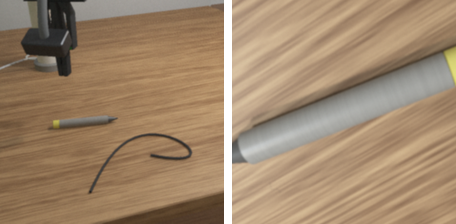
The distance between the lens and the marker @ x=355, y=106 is 6 inches.
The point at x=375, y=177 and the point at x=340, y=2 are 3 inches apart.
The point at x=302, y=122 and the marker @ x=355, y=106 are 1 inch apart.
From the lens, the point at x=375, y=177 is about 8 inches away.
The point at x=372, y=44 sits 7 inches from the camera.
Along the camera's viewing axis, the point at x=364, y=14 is 7 inches out.
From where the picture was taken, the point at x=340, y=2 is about 7 inches away.
